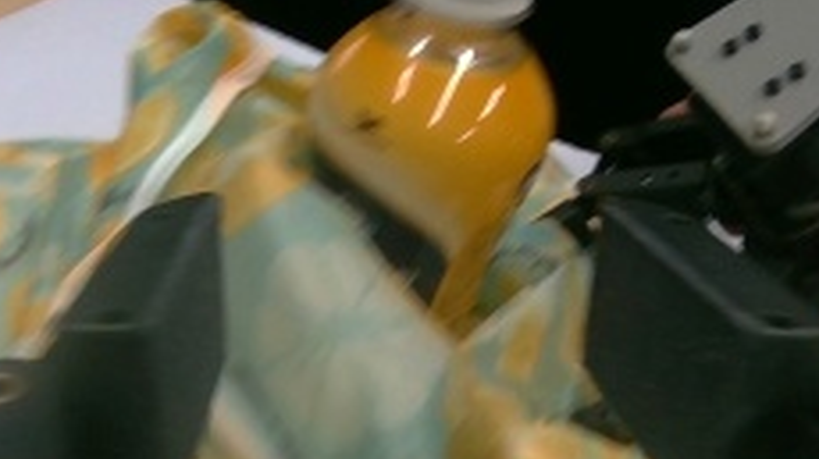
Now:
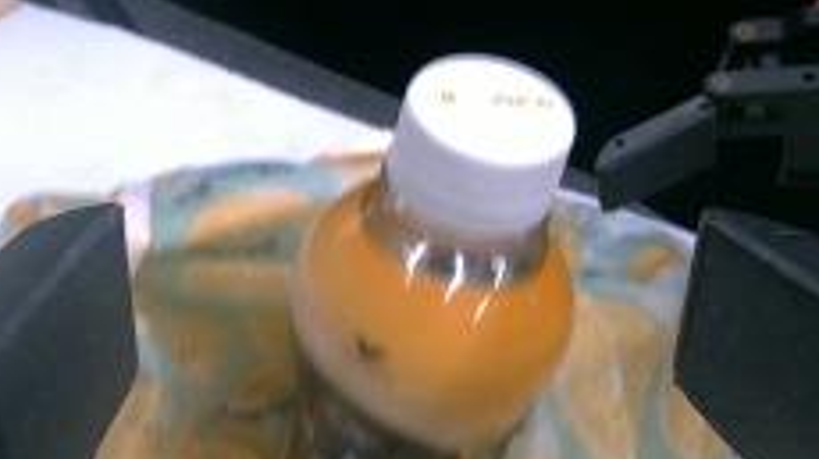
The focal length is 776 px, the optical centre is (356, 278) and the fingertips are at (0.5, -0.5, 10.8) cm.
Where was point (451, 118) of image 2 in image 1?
out of view
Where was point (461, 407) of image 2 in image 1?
[450, 182]
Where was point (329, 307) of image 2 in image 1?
[342, 95]
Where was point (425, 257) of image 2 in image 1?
[425, 49]
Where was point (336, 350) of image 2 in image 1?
[342, 129]
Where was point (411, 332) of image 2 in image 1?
[410, 108]
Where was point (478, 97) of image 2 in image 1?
out of view
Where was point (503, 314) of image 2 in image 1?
[485, 95]
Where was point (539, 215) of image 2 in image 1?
[519, 5]
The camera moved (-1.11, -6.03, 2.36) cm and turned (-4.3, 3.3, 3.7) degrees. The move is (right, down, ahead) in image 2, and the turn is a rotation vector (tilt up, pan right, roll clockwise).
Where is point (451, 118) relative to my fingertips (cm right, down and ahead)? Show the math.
Match in image 1: out of view, so can't triangulate
Depth by eye ≈ 12.9 cm
Right of the camera = (x - centre x) · depth / focal length = (451 - 356) · 12.9 / 776 = 1.6 cm
Down from the camera = (y - centre y) · depth / focal length = (118 - 278) · 12.9 / 776 = -2.7 cm
Offset = (right, down, depth) - fingertips = (1.6, -2.7, 12.9) - (0.5, -0.5, 10.8) = (1.1, -2.2, 2.1) cm
Between the fingers? no
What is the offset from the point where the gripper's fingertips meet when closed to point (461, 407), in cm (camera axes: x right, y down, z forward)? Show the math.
Match in image 1: (450, 182)
Lens distortion: small
With the camera's turn undone = (450, 182) rotated by (4.3, -3.3, -3.7) degrees = (397, 118)
Shift in y = 118 - 407 = -289 px
Pixels from centre = 118 - 278 = -160 px
Depth = (focal length · move down - pixels from centre · move ahead) / shift = (776 · (-6.03) - (-160) · 2.36) / (-289) = (-4679.28 - (-377.6)) / (-289) = -4301.68 / (-289) = 14.9 cm
Right of the camera = (x - centre x) · depth / focal length = (461 - 356) · 14.9 / 776 = 2.0 cm
Down from the camera = (y - centre y) · depth / focal length = (407 - 278) · 14.9 / 776 = 2.5 cm
Offset = (right, down, depth) - fingertips = (2.0, 2.5, 14.9) - (0.5, -0.5, 10.8) = (1.5, 3.0, 4.1) cm
Between the fingers? no
